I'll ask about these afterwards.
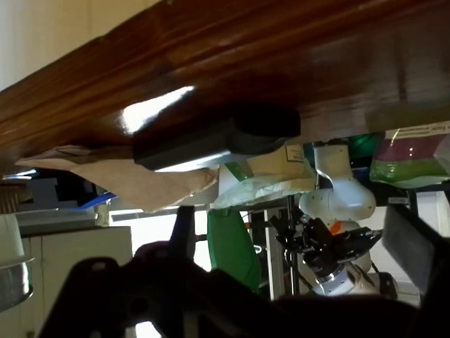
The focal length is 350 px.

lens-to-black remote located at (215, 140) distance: 21.9 cm
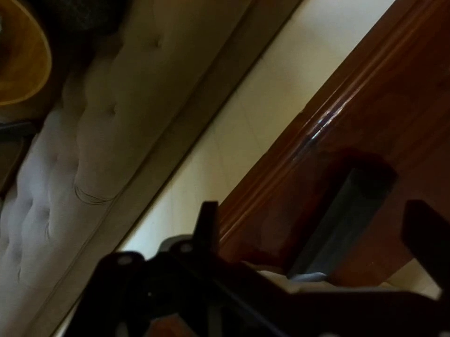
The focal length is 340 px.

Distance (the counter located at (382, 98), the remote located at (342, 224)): 12.3 cm
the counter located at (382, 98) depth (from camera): 28.2 cm
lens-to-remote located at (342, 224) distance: 32.4 cm
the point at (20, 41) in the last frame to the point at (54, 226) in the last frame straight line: 40.4 cm
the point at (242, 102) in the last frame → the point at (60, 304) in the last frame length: 73.8 cm
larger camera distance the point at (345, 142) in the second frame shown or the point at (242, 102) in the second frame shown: The point at (242, 102) in the second frame shown
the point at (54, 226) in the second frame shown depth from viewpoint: 78.8 cm
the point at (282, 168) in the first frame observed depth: 67.4 cm
